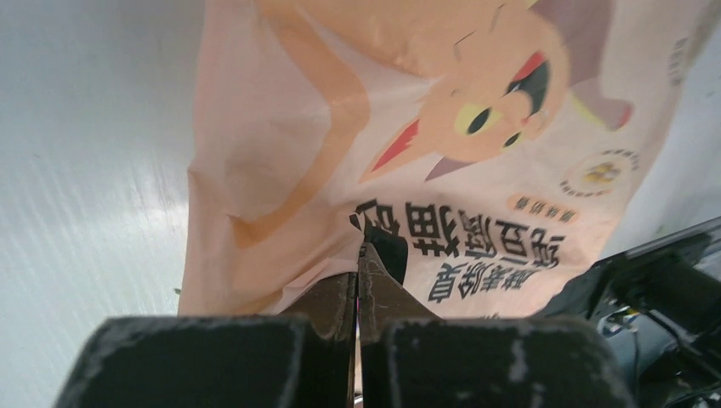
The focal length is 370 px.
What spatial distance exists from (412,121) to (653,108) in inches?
8.69

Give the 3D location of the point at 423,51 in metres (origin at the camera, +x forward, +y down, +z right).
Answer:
(0.160, -0.068, 0.027)

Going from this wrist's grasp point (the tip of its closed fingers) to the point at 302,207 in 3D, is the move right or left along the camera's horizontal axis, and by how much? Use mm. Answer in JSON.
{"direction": "left", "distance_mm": 25}

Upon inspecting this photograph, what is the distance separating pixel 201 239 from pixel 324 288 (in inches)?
3.02

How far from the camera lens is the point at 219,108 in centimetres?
13.5

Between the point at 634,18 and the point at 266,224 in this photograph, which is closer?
the point at 266,224

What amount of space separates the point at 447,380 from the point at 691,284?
480 mm

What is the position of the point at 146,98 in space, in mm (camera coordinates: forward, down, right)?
(129, -38, -77)

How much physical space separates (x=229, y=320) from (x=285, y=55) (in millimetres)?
121

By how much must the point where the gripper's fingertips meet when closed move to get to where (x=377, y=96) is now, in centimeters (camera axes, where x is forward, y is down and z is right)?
(0.5, -6.4, 0.8)

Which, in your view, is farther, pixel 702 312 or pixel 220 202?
pixel 702 312

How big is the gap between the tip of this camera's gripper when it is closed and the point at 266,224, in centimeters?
4.0

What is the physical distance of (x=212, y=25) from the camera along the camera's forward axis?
12.5 cm

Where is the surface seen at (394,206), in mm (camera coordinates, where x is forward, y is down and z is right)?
(174, 1, 15)

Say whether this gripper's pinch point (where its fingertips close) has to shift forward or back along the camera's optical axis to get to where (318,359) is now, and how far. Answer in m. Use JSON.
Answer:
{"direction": "back", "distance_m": 0.104}

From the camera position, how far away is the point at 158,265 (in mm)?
161

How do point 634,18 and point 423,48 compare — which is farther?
point 634,18

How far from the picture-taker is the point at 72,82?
11.8 cm

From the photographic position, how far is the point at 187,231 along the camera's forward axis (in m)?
0.151

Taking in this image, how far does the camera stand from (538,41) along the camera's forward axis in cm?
19.2

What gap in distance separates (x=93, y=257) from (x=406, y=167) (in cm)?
14.1

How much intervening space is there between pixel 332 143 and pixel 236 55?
4.9 cm

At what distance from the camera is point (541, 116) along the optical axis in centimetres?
21.9

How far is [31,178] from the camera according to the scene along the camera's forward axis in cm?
12.5

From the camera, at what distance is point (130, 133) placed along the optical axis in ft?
0.432

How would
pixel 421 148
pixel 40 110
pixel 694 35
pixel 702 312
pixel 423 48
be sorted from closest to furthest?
pixel 40 110 < pixel 423 48 < pixel 421 148 < pixel 694 35 < pixel 702 312

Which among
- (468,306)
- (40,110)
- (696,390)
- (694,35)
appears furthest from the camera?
(696,390)
